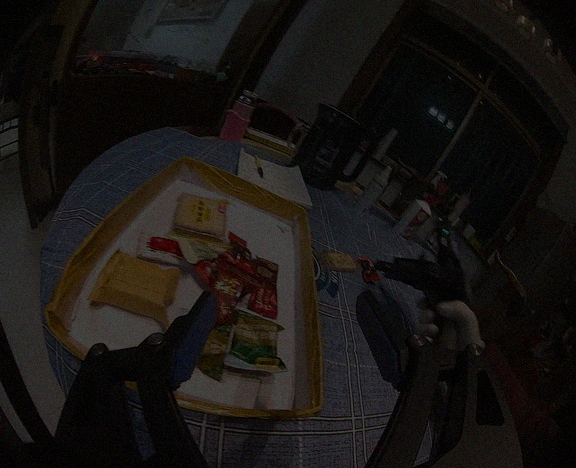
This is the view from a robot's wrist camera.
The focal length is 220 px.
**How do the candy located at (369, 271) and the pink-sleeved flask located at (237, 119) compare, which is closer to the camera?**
The candy.

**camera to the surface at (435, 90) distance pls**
118 centimeters.

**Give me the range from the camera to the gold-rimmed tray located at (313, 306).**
22 centimeters.

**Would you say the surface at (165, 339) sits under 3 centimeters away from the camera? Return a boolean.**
False

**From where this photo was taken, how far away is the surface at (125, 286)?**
14 centimeters.

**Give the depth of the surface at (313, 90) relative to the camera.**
156 centimeters.

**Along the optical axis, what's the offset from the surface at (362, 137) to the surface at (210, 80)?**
63 centimeters.

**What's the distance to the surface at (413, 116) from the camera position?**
136 centimeters.

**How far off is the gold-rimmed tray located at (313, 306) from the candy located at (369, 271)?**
21 centimeters.

